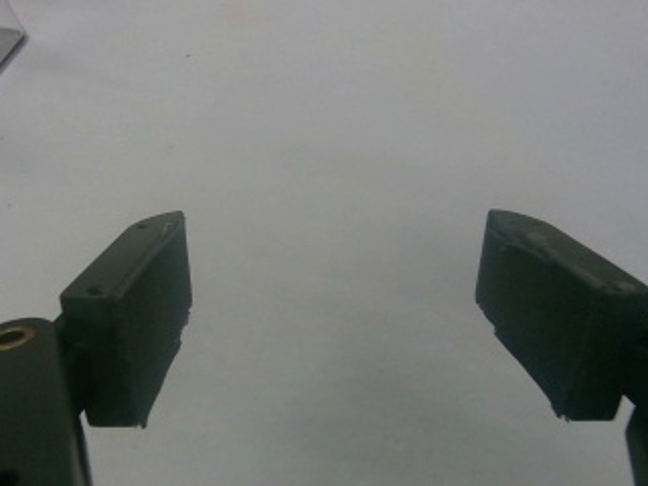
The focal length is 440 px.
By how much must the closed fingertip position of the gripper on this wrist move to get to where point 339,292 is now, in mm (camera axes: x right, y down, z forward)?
(2, 11, 40)

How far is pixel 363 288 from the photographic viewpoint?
15.4cm

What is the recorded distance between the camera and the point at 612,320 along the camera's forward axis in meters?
0.07

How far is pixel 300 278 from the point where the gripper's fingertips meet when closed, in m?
0.04

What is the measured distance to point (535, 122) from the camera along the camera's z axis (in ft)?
0.64

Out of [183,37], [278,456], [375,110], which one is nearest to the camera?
[278,456]

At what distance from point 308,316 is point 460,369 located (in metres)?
0.05

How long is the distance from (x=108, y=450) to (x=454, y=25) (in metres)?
0.24

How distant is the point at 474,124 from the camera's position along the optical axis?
19.3cm

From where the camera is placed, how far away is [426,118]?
0.19 metres

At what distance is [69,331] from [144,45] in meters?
0.19

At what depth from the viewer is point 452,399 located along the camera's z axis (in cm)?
13.6

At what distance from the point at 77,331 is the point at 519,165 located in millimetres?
171

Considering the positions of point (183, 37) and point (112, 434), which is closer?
point (112, 434)

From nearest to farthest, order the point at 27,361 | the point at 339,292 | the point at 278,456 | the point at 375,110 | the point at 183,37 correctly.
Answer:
1. the point at 27,361
2. the point at 278,456
3. the point at 339,292
4. the point at 375,110
5. the point at 183,37

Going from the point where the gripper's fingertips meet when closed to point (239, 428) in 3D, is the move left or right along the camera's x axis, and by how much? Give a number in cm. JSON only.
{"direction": "left", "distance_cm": 2.9}

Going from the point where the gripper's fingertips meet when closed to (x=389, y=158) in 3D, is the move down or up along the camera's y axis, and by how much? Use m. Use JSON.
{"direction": "up", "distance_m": 0.041}

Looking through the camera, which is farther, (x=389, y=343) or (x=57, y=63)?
(x=57, y=63)

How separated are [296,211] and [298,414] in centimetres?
7.3

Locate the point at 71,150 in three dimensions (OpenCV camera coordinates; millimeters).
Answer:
(-107, -39, 180)

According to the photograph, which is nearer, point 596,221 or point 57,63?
point 596,221

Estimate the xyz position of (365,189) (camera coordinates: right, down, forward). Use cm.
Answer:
(1.6, -2.1, 17.5)

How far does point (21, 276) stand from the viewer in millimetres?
151

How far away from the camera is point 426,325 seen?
0.15 m

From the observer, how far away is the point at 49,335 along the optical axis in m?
0.07

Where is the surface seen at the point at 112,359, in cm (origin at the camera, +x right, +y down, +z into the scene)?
(-3.4, 1.8, 6.8)
